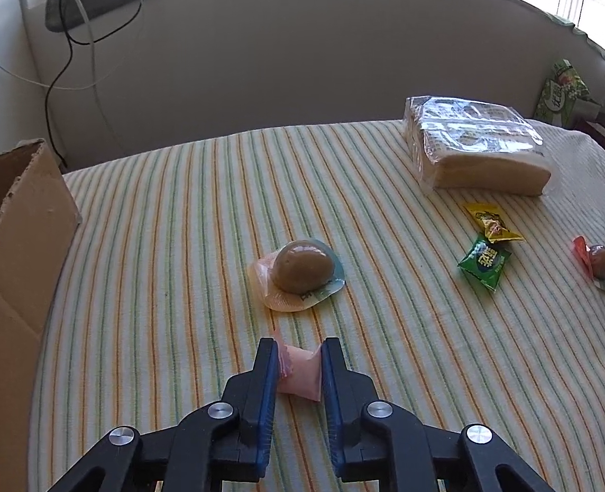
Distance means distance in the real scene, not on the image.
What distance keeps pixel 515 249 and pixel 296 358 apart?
0.507ft

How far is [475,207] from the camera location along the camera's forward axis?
0.644ft

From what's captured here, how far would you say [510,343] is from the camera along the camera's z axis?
0.132 metres

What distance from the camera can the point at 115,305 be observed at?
14.2cm

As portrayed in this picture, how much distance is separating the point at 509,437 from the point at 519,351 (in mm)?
46

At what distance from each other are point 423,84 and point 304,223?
1.933 feet

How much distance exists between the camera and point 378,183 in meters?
0.210

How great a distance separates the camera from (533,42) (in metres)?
0.545

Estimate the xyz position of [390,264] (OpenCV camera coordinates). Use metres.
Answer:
(0.046, 0.009, 0.165)

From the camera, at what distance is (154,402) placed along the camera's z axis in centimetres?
11.2

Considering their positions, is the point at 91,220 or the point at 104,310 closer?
the point at 104,310

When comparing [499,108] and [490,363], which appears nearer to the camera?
[490,363]

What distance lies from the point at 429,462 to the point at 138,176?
0.236 m

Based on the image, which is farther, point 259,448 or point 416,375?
point 416,375

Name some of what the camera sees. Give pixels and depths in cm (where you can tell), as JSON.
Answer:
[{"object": "clear pack", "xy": [301, 267]}, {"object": "small pink candy packet", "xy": [301, 376], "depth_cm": 11.5}]

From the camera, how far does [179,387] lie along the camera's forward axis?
118 mm

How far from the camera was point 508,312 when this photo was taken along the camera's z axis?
144 mm

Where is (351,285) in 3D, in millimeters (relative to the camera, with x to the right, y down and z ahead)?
(24, 19, 155)
